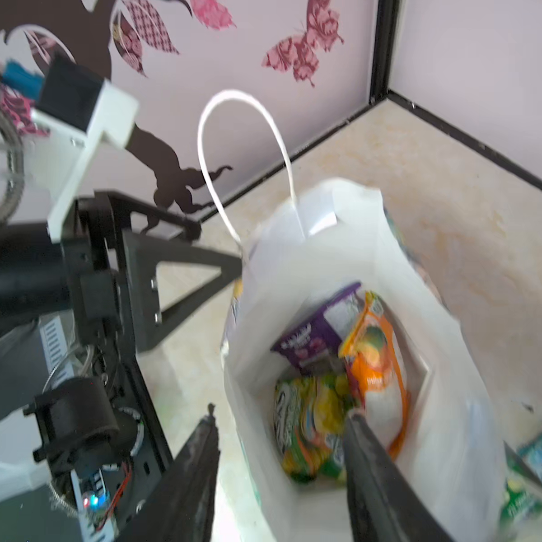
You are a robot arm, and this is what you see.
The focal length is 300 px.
Query: Straight-line distance from the fingertips of the gripper to the green packet seen at 310,399: at most 15 centimeters? Return JSON.
Result: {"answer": false}
Query: Is the purple packet seen at 313,341 placed to the right of the hand? Return JSON.
Result: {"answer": true}
